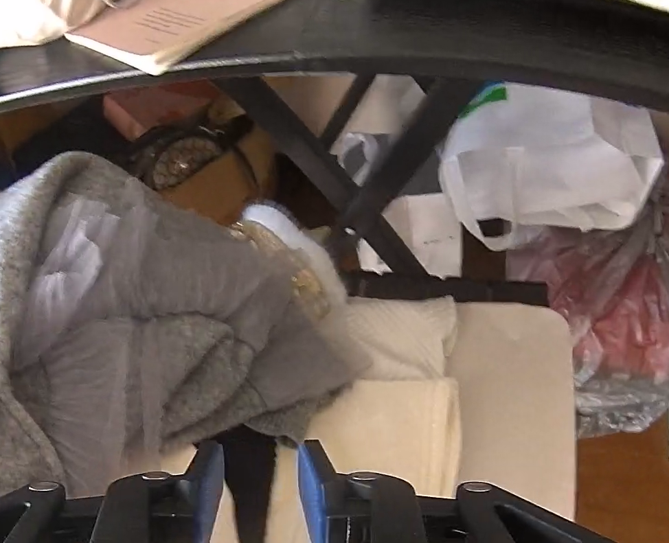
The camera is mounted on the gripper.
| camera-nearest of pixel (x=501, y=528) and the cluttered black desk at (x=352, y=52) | Pixel (x=501, y=528). |
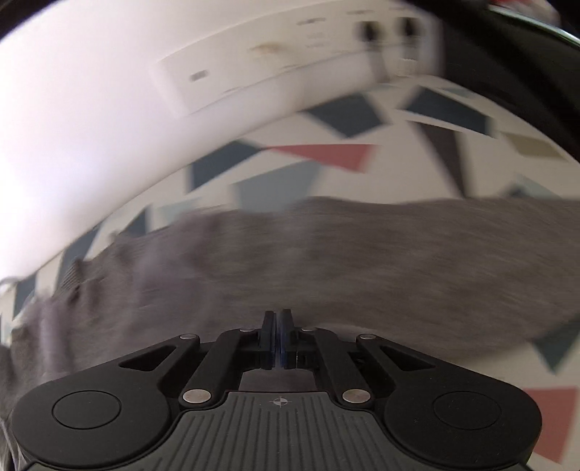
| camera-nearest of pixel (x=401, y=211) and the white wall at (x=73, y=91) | Pixel (x=401, y=211). |
